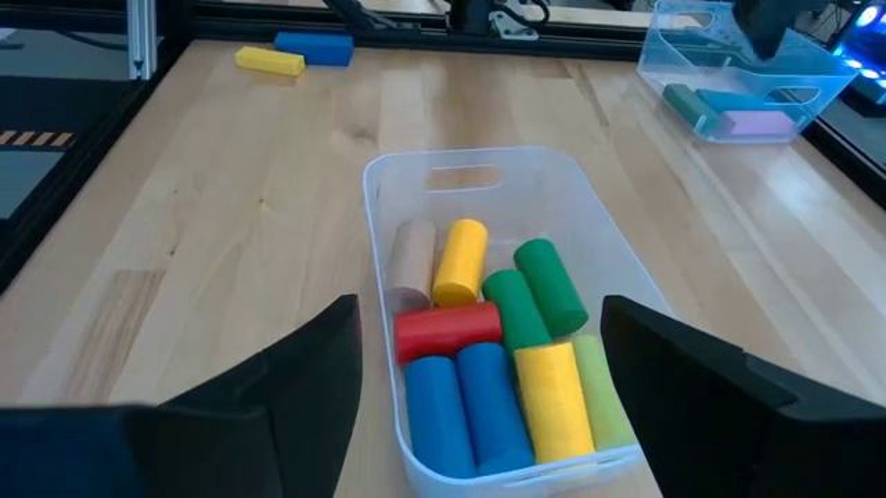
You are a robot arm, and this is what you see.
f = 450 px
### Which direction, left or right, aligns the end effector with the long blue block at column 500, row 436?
Right!

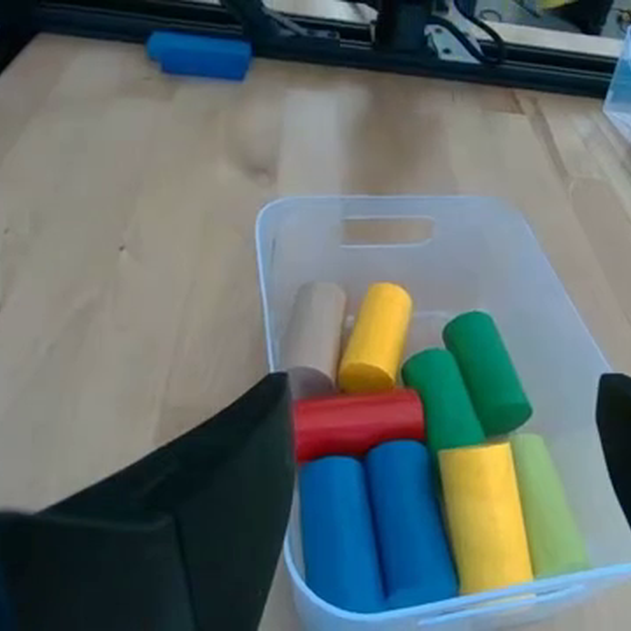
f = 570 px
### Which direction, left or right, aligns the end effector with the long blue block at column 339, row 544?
Left!

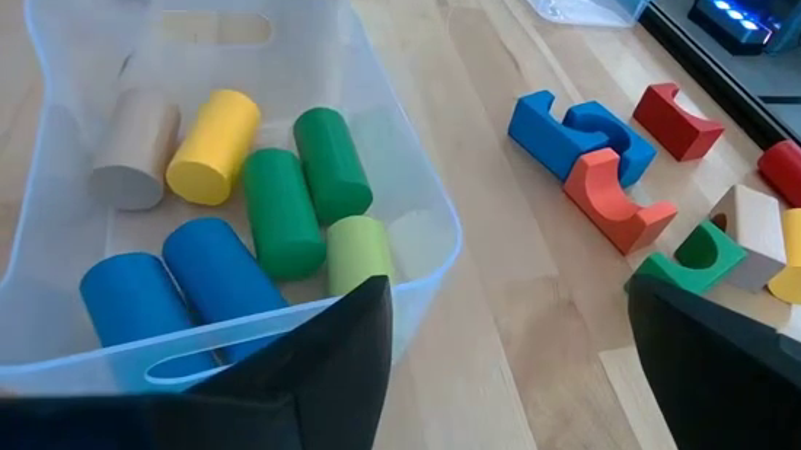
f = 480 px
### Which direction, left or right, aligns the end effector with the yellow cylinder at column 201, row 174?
Left!

